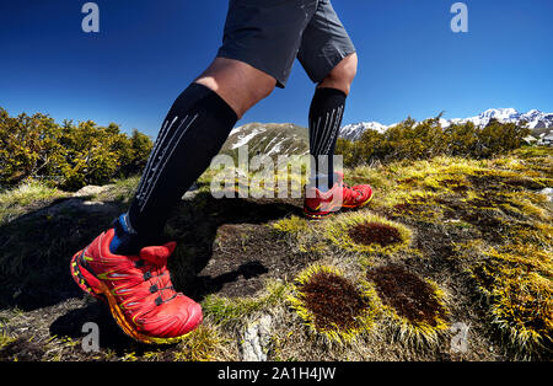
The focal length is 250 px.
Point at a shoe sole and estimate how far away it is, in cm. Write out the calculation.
Pixel: (114, 306)
Opposite edges: (70, 268), (172, 343)
Span in pixels = sqrt((172 - 70)**2 + (343 - 268)**2) = 127 px
True span ~ 25.5 cm
Depth = focal length * true span / span in pixels = 250 * 25.5 / 127 = 50.2 cm
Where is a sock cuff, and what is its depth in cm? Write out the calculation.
Pixel: (213, 102)
Opposite edges: (191, 84), (236, 121)
Span in pixels = sqrt((236 - 191)**2 + (121 - 84)**2) = 58 px
True span ~ 10.7 cm
Depth = focal length * true span / span in pixels = 250 * 10.7 / 58 = 46.1 cm
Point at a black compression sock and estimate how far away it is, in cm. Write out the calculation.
Pixel: (180, 155)
Opposite edges: (137, 231), (214, 92)
Span in pixels = sqrt((214 - 137)**2 + (231 - 92)**2) = 159 px
True span ~ 28.9 cm
Depth = focal length * true span / span in pixels = 250 * 28.9 / 159 = 45.4 cm
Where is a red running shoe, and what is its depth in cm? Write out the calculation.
Pixel: (137, 290)
Opposite edges: (82, 250), (189, 331)
Span in pixels = sqrt((189 - 82)**2 + (331 - 250)**2) = 134 px
True span ~ 26.9 cm
Depth = focal length * true span / span in pixels = 250 * 26.9 / 134 = 50.2 cm
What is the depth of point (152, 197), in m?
0.450
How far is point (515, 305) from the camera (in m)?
0.498
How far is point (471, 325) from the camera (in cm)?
50.1
